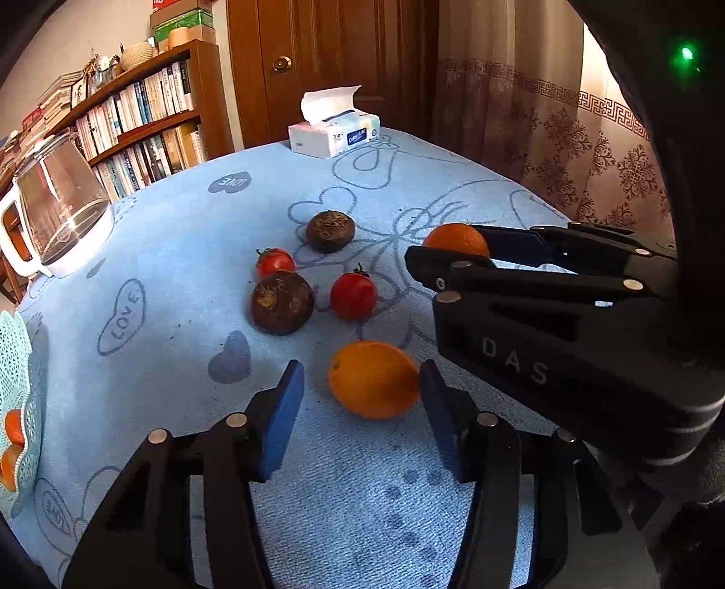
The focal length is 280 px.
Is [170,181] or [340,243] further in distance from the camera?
[170,181]

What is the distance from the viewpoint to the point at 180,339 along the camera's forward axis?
6.45 inches

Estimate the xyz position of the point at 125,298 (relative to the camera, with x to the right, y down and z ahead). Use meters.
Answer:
(-0.213, 0.002, 0.188)

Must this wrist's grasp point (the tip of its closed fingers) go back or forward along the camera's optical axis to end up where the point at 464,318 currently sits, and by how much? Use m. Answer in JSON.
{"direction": "back", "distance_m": 0.063}

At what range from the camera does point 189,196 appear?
315mm

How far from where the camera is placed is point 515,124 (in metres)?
0.622

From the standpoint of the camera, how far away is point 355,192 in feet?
0.950

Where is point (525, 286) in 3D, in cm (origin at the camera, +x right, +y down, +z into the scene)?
(4.9, -0.3, 7.2)

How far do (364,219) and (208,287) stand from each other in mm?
150

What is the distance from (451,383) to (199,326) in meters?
0.168

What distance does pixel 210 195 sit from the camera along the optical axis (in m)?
0.312

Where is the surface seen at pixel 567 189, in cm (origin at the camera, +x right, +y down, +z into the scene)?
(58.4, -30.1, 57.9)

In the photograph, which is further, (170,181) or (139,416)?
(170,181)

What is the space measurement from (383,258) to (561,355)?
17.9cm

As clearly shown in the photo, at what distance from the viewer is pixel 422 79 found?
0.877 meters

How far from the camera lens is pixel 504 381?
6.0 centimetres

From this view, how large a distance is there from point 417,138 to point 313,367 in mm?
463

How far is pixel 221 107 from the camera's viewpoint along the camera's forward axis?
0.809 metres

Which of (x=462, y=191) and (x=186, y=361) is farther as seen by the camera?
(x=462, y=191)

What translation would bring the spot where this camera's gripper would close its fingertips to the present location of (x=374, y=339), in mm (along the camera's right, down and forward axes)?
(9, -9, 35)

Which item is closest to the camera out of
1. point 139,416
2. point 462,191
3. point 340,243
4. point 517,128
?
point 139,416

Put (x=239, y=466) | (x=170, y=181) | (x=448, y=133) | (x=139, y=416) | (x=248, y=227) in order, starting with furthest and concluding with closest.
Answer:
(x=448, y=133), (x=170, y=181), (x=248, y=227), (x=139, y=416), (x=239, y=466)

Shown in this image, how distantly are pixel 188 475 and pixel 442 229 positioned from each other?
0.153 m

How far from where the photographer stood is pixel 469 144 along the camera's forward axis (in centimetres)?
75.9

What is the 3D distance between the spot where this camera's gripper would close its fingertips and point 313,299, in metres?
0.055

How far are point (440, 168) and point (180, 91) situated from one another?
0.966 metres

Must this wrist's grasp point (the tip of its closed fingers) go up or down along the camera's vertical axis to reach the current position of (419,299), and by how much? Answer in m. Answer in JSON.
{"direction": "up", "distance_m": 0.033}
